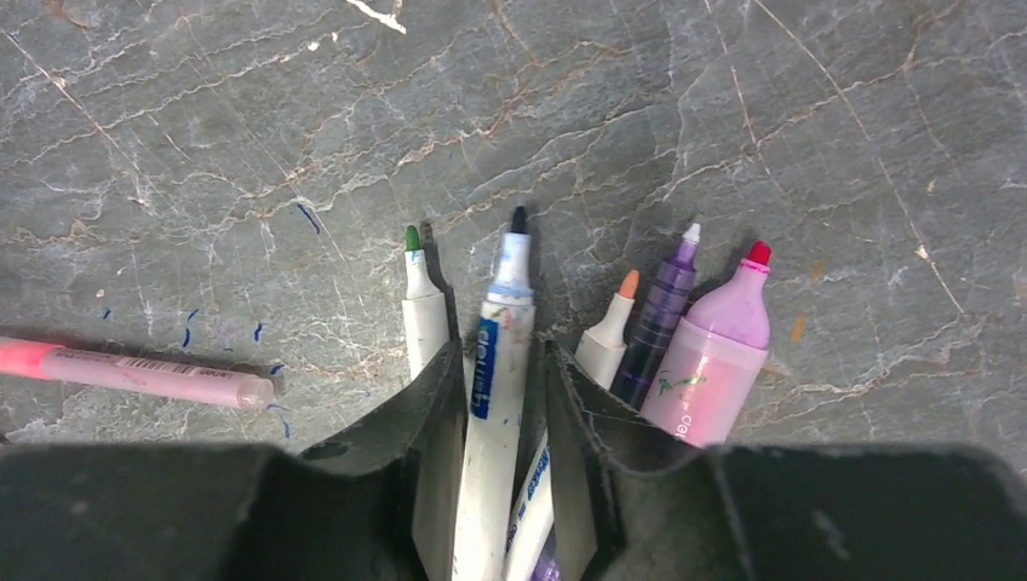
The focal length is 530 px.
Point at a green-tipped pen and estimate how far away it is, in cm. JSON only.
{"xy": [412, 230], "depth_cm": 15.3}
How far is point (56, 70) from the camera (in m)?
0.166
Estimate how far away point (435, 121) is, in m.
0.148
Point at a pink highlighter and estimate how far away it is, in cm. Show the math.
Pixel: (715, 357)
Endpoints: (680, 320), (764, 361)
Apparent span = √((764 - 680)² + (361 - 320)²) = 93 px
Real span ≈ 2.3 cm
Depth = focal length · real span / apparent span = 530 · 2.3 / 93 = 13.1 cm
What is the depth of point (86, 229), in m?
0.175
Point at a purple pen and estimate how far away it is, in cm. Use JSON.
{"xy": [672, 285], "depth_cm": 14.0}
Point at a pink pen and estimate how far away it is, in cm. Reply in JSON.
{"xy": [33, 360], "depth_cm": 17.6}
